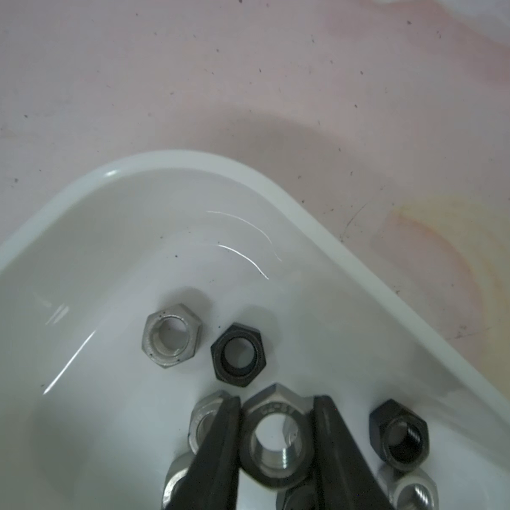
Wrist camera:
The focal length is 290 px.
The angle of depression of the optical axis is 82°.
